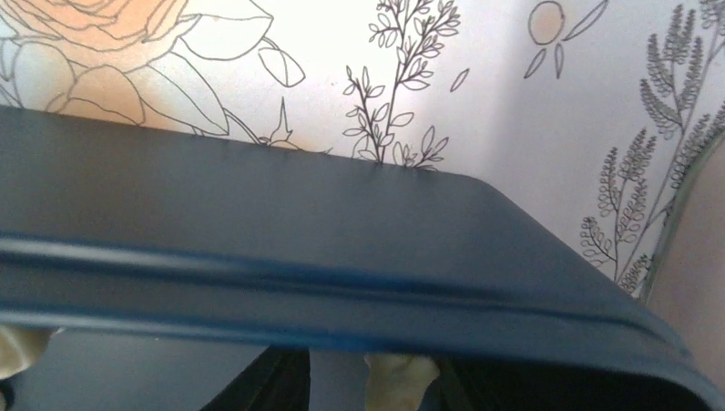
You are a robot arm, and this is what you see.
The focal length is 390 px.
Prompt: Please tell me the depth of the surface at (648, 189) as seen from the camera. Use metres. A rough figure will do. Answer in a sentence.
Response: The depth of the surface at (648, 189) is 0.10 m.

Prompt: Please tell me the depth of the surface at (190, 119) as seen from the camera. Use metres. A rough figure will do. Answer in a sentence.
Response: The depth of the surface at (190, 119) is 0.08 m.

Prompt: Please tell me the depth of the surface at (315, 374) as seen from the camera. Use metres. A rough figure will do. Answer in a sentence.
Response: The depth of the surface at (315, 374) is 0.11 m.

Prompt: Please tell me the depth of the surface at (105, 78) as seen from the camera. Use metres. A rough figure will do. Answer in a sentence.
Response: The depth of the surface at (105, 78) is 0.08 m.

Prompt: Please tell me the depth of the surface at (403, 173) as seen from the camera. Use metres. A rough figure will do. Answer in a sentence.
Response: The depth of the surface at (403, 173) is 0.08 m.

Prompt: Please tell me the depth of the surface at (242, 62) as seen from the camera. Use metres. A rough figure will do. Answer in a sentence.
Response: The depth of the surface at (242, 62) is 0.08 m.

